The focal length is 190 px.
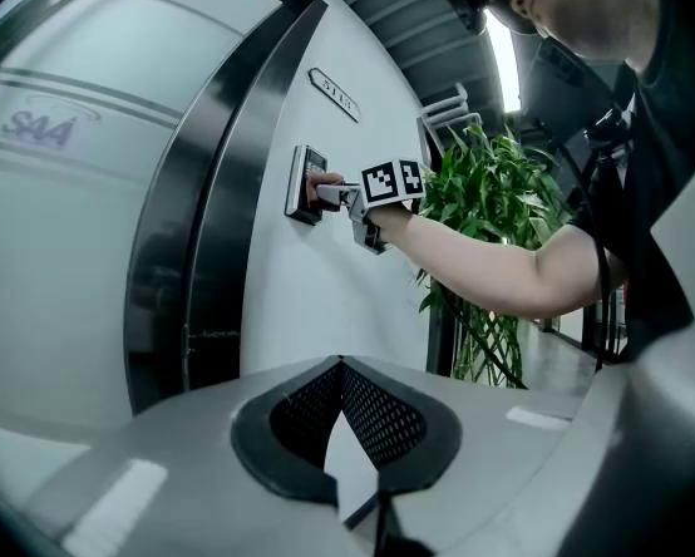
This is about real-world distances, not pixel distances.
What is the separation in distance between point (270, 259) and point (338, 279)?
195 mm

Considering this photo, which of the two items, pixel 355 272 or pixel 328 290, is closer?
pixel 328 290

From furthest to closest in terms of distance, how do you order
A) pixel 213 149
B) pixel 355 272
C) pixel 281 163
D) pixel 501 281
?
1. pixel 355 272
2. pixel 281 163
3. pixel 213 149
4. pixel 501 281

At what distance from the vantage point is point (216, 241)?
248 millimetres

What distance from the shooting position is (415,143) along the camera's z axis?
117.3 centimetres

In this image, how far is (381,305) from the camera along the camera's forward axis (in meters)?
0.66

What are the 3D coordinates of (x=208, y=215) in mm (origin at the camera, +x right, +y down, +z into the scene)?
(-210, -94, 238)

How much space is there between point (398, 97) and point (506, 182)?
116.1cm

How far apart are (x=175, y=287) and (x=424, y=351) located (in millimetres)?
1146

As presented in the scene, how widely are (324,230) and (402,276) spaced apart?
45.8 centimetres

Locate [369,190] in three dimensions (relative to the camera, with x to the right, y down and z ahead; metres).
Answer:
(0.034, -0.134, 0.269)

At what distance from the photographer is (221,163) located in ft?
0.80

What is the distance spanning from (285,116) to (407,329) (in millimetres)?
899

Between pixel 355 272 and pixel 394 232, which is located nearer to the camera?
pixel 394 232

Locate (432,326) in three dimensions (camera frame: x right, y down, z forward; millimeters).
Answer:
(572, 331, 1213)

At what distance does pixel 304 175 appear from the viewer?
37.8 cm

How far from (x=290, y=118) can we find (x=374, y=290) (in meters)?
0.56

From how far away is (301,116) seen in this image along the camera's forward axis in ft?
1.34

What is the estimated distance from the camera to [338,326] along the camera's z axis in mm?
490

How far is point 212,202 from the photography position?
0.789 ft

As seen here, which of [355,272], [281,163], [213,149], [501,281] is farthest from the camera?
[355,272]

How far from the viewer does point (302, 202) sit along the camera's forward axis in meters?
0.38

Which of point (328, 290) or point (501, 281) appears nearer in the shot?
point (501, 281)
